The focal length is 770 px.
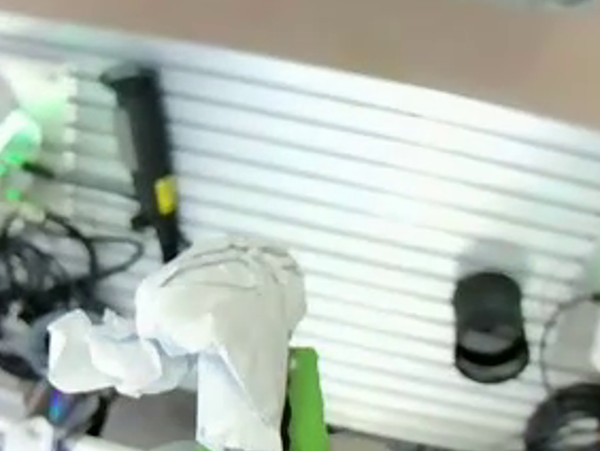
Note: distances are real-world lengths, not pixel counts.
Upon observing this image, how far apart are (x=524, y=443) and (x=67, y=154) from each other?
67.6cm

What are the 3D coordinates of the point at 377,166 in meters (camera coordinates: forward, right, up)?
(0.798, 0.080, 0.060)

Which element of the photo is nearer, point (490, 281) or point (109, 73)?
point (109, 73)

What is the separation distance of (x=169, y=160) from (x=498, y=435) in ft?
1.798

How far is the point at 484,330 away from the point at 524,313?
9.4 centimetres

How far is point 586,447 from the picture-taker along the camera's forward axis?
929mm

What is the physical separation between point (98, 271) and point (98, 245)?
0.124 feet

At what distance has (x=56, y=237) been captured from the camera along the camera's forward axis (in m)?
0.876

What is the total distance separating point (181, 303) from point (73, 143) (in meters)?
0.731

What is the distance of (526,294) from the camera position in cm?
85.6

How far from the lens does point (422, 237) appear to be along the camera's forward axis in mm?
836

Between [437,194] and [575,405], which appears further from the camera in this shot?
[575,405]

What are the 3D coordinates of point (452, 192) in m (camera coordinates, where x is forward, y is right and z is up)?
(0.803, 0.159, 0.034)

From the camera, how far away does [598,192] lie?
0.779m

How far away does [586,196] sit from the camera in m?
0.783

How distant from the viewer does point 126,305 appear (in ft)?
3.045

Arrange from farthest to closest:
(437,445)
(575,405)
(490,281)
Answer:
(437,445)
(575,405)
(490,281)

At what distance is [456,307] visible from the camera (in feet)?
2.769

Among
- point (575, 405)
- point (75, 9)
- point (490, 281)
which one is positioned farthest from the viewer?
point (575, 405)

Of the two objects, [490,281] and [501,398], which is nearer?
[490,281]

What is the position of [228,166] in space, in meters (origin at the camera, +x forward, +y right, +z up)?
(0.823, -0.075, 0.062)

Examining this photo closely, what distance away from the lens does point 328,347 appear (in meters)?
0.931

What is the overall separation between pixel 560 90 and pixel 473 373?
336 mm
